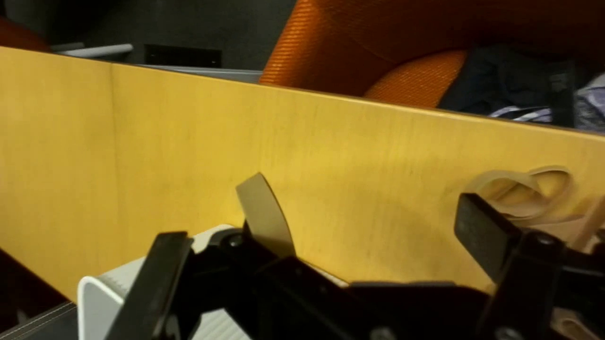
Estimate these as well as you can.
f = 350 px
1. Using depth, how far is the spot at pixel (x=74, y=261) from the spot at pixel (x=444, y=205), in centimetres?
63.8
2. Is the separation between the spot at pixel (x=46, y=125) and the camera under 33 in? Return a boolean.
True
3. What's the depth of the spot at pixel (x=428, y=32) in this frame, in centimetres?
48.8
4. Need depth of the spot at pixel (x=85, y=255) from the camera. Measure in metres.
0.599
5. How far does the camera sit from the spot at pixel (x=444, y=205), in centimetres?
28.2
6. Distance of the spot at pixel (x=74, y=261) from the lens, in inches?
24.5
